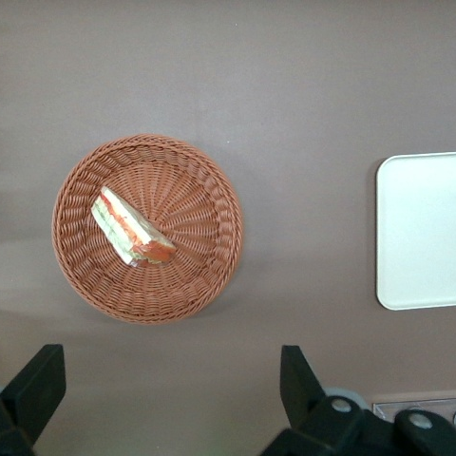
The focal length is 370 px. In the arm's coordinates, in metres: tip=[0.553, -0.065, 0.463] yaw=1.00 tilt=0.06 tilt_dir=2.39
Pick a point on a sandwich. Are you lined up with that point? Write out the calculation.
Sandwich: pixel (138, 242)
Going straight down, the gripper lands at: (191, 236)
Error right in the image ≈ -0.069 m
Error up in the image ≈ 0.006 m
Image right, in the arm's axes = (cos(yaw), sin(yaw)) = (cos(1.00), sin(1.00)) = (0.540, 0.841)
Image up, in the arm's axes = (-sin(yaw), cos(yaw)) = (-0.841, 0.540)
Move = error right × image right + error up × image up = -0.069 × (0.540, 0.841) + 0.006 × (-0.841, 0.540) = (-0.042, -0.055) m
Goal = tip + move = (0.553, -0.065) + (-0.042, -0.055) = (0.511, -0.120) m
Length of the move = √((-0.042)² + (-0.055)²) = 0.069 m
Lined up (within 0.02 m)? 0.069 ≥ 0.02, so no
